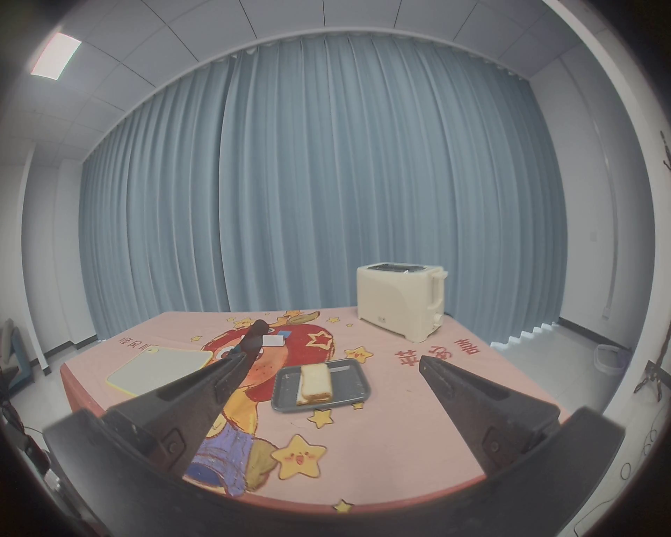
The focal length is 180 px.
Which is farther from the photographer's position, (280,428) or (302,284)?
(302,284)

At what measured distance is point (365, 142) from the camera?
1.035 metres

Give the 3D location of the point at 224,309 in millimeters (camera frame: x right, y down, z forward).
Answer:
(-795, 295, 1167)

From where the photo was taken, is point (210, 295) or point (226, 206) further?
point (210, 295)

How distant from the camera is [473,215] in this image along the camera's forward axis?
1.088 meters

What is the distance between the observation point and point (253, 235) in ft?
3.666

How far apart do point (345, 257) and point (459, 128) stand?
134.0 centimetres

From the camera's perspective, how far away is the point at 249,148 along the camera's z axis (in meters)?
1.020

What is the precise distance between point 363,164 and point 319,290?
0.857 meters

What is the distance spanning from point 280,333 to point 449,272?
1.179 m

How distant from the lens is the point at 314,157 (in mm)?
1054

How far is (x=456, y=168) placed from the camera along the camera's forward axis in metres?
1.039

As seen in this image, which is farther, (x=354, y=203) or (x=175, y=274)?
(x=175, y=274)

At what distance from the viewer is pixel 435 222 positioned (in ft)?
3.619

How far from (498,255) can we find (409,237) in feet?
2.653

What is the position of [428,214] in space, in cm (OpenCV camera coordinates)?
(62.3, -35.7, 110.2)

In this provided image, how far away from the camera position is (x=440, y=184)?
3.504 ft

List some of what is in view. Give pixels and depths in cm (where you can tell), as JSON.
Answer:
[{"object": "tray", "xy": [353, 392], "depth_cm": 25.7}, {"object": "cutting board", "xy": [158, 368]}, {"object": "bread", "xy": [315, 382], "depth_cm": 26.4}, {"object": "toaster", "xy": [399, 299], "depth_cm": 40.8}]
